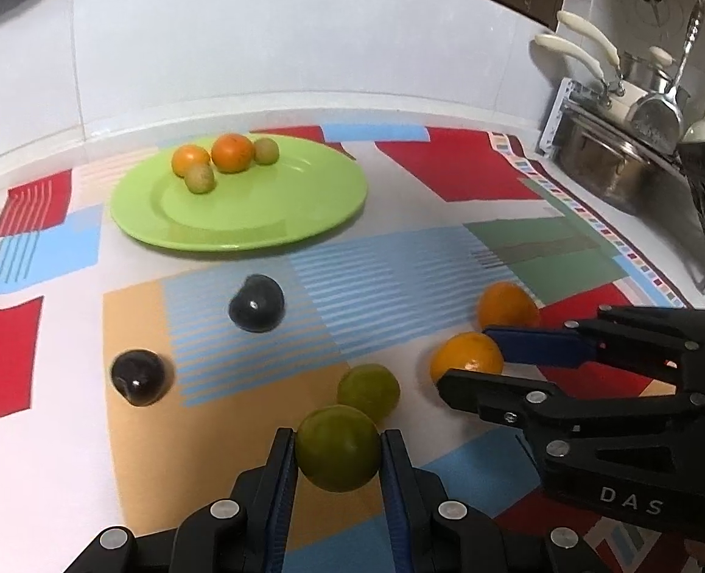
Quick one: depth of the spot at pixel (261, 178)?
I'd say 331 millimeters.
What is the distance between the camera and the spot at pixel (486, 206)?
Somewhere near 369 millimeters.
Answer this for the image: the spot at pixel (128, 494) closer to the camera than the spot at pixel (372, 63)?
yes
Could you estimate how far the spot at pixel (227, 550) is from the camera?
Approximately 59 millimeters.
